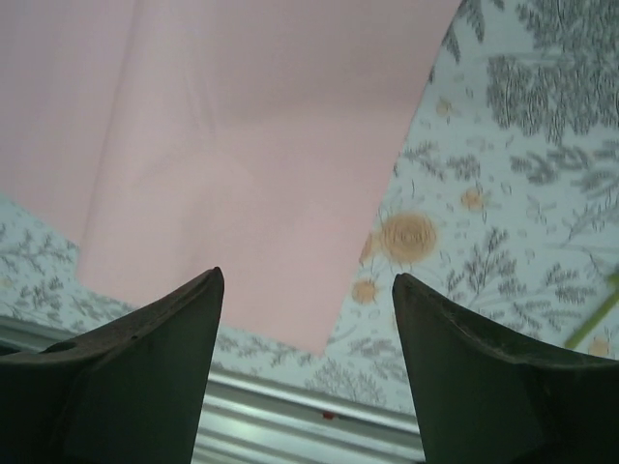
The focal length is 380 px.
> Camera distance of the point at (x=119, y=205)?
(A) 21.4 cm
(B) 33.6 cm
(B)
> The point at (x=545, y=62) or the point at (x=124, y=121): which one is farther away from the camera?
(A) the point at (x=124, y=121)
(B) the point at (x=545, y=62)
(A)
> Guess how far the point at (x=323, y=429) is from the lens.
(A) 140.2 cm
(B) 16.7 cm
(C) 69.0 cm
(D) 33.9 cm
(D)
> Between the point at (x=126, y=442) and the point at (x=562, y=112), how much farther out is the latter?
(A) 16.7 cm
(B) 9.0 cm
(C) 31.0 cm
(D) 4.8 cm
(A)
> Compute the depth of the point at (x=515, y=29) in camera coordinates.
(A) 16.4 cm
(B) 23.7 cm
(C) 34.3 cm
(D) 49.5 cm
(B)
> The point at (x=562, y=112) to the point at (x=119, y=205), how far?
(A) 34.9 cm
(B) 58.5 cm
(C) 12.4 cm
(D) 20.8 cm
(A)
